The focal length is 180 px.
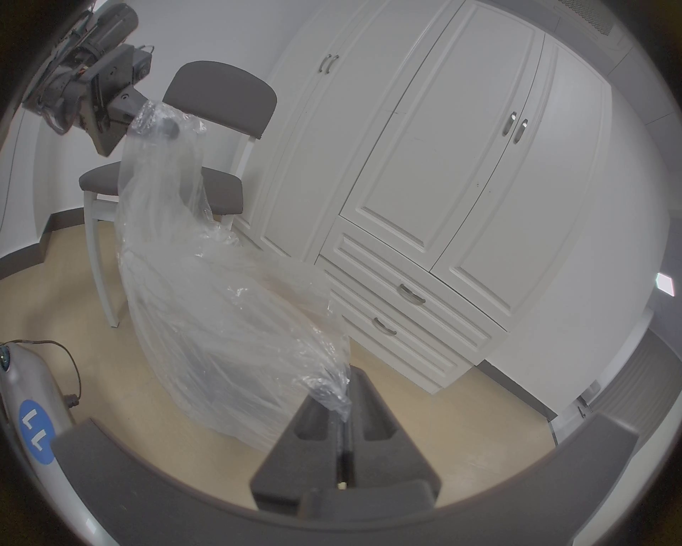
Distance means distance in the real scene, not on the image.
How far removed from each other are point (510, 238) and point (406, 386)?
0.711 m

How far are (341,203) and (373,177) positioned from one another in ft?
0.504

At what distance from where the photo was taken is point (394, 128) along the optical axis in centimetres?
53.4

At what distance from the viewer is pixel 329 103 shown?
59.8 centimetres

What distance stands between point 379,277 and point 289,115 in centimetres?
84.7

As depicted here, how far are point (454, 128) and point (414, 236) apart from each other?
0.404 metres

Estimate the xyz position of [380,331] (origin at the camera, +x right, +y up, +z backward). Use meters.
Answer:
(0.166, -0.242, -0.746)

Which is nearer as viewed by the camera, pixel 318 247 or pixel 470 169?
pixel 470 169

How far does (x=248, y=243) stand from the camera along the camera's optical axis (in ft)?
3.119

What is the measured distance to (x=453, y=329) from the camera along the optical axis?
60.4 centimetres

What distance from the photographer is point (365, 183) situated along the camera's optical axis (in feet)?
2.074

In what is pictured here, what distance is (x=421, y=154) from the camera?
20.74 inches

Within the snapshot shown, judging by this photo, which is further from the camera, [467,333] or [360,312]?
[360,312]

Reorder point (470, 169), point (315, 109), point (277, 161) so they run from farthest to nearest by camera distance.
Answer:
point (277, 161), point (315, 109), point (470, 169)

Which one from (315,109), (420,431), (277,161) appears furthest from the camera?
(277,161)

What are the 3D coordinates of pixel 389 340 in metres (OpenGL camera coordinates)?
(0.205, -0.279, -0.737)

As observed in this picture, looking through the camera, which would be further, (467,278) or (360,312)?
(360,312)

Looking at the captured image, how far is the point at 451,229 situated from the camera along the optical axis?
1.800ft

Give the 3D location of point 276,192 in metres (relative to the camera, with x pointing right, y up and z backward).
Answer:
(-0.307, 0.386, -0.808)

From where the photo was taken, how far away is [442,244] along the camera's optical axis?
571 millimetres

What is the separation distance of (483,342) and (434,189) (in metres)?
0.582

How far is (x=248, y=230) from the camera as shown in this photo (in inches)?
37.35

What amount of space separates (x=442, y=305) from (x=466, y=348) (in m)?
0.208
